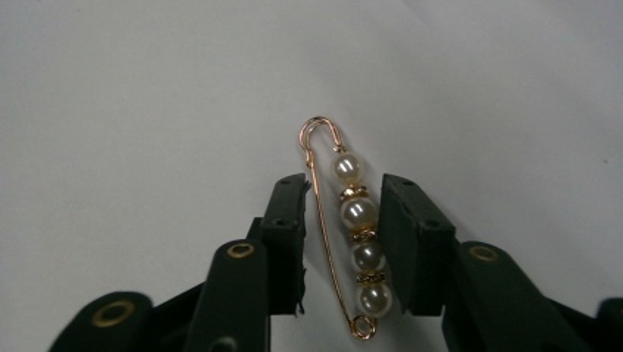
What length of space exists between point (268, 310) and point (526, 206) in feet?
0.302

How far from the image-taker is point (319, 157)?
115 mm

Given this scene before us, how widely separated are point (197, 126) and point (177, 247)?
0.152ft

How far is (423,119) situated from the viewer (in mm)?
114

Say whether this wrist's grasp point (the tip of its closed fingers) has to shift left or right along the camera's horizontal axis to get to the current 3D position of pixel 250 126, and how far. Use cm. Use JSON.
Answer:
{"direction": "left", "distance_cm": 3.2}

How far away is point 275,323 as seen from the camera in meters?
0.104

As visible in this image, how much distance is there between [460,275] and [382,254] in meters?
0.027

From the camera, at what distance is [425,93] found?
116mm

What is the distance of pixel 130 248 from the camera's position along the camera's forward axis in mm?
116

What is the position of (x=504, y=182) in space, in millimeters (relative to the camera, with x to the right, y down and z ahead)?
(65, 2, 105)

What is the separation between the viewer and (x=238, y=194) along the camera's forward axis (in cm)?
11.6

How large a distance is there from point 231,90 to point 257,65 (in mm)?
15

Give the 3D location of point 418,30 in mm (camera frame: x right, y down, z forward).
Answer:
(42, -57, 123)

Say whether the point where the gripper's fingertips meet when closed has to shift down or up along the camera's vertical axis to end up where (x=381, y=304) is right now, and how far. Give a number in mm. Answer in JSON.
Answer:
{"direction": "down", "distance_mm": 30}

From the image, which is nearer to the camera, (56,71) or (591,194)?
(591,194)

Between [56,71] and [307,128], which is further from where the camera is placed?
[56,71]

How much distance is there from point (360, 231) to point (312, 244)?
2.0 cm

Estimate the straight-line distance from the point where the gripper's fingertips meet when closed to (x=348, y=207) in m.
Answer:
0.016

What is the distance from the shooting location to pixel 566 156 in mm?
105

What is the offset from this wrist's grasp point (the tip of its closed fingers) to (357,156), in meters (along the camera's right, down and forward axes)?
(0.008, -0.016, 0.000)

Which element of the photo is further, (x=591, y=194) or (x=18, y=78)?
(x=18, y=78)

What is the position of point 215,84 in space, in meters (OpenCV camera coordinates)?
(-0.038, -0.037, 0.128)

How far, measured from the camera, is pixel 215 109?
0.125 m

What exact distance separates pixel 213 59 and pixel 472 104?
0.102 m

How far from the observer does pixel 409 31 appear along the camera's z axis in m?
0.123
